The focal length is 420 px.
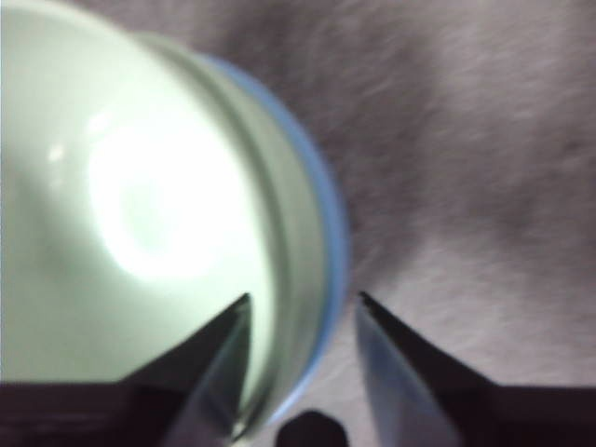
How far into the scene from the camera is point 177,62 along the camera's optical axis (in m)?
0.126

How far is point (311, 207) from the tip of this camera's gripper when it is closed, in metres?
0.036

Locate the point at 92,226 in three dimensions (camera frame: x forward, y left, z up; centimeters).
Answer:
(19.1, 9.6, -0.2)

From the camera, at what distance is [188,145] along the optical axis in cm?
17.5

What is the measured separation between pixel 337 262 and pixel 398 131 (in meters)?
0.056

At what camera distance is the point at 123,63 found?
0.151 meters

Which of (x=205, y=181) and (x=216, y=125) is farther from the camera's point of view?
(x=205, y=181)

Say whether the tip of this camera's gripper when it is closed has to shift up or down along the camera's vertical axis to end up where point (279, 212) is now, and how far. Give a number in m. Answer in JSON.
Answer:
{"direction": "up", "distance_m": 0.029}

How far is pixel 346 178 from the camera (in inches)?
6.80

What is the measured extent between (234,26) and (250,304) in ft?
0.442

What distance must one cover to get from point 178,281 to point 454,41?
149mm

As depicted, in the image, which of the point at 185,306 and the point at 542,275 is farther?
the point at 185,306

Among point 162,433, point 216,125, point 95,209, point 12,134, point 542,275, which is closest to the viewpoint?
point 162,433

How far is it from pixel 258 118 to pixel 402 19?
0.230ft

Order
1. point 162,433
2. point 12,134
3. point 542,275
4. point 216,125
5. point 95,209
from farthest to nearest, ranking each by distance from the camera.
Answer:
point 95,209 > point 12,134 > point 542,275 > point 216,125 > point 162,433

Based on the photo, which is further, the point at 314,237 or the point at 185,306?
the point at 185,306

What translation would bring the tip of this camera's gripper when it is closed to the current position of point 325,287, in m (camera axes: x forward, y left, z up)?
(0.020, -0.007, 0.002)

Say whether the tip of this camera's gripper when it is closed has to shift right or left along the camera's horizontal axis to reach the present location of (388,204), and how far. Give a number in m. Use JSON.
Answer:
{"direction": "right", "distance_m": 0.033}

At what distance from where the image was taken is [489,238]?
151 millimetres

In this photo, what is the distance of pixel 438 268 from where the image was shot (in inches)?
6.27

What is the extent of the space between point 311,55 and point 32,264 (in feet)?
0.484

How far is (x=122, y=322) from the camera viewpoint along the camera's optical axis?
0.605 ft

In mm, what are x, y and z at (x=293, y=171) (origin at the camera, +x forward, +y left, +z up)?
(148, 4, 18)

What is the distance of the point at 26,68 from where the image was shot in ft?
0.483

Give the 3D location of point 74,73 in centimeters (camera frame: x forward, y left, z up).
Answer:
(15.2, 8.4, 5.4)

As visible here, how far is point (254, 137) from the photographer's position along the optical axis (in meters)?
0.133

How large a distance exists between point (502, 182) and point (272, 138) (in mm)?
82
